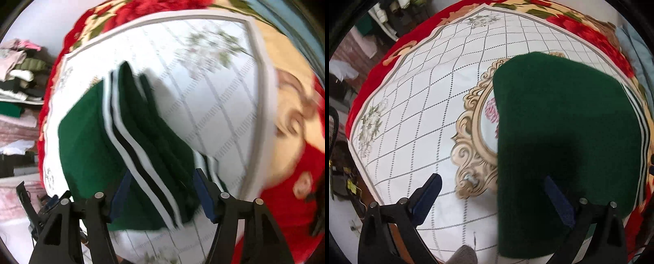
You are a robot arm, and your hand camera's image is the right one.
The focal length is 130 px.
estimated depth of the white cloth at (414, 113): 210 mm
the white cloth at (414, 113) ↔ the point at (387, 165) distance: 123 mm
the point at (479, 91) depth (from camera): 211 mm
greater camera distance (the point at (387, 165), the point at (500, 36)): The point at (500, 36)
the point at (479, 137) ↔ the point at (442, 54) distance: 243 mm
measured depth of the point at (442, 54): 246 mm
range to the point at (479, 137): 192 mm
